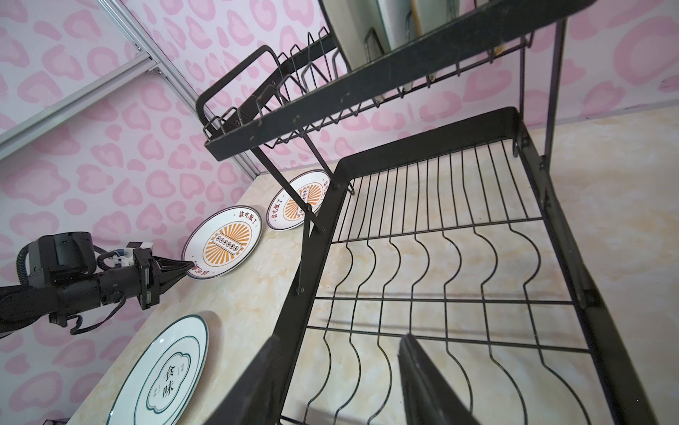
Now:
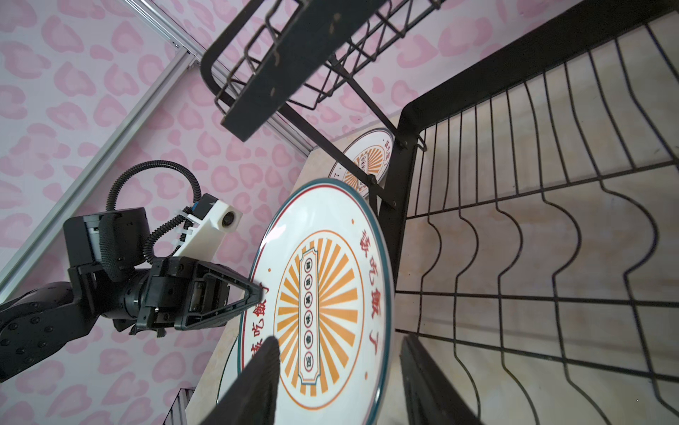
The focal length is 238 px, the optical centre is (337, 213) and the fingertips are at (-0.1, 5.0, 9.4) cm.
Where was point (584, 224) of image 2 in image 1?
[433, 256]
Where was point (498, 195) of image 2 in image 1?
[392, 233]
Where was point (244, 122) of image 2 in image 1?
[224, 150]
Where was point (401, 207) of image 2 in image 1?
[328, 233]
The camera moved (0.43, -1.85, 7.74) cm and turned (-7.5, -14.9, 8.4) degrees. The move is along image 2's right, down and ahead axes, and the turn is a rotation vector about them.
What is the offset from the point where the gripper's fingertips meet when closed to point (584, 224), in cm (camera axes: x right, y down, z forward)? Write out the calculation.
Same point in image 1: (433, 256)
Lens distortion: small
Without the rotation = (433, 256) rotated by (7.5, 14.9, -8.4) degrees = (518, 207)
Parallax in x = 518 - 584 = -66 px
Pixels from centre = 518 - 337 = 181 px
Depth = (focal length * move right - pixels from centre * move ahead) / parallax = (238 * 0.43 - 181 * 7.74) / (-66) = (102.34 - 1400.94) / (-66) = -1298.6 / (-66) = 19.7 cm
Right of the camera: about 20.6 cm
Down from the camera: about 0.8 cm
Offset = (right, down, depth) - fingertips = (20.6, 0.8, 19.7) - (-0.1, 5.0, 9.4) = (20.7, -4.2, 10.3) cm
Between the fingers? no
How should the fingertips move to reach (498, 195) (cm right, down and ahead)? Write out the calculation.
Same point in image 1: (392, 233)
Lens distortion: small
Without the rotation = (392, 233) rotated by (7.5, 14.9, -8.4) degrees = (463, 188)
Parallax in x = 463 - 498 = -35 px
Pixels from centre = 463 - 337 = 126 px
Depth = (focal length * move right - pixels from centre * move ahead) / parallax = (238 * 0.43 - 126 * 7.74) / (-35) = (102.34 - 975.24) / (-35) = -872.9 / (-35) = 24.9 cm
Right of the camera: about 17.0 cm
Down from the camera: about -1.8 cm
Offset = (right, down, depth) - fingertips = (17.0, -1.8, 24.9) - (-0.1, 5.0, 9.4) = (17.1, -6.8, 15.5) cm
Between the fingers? no
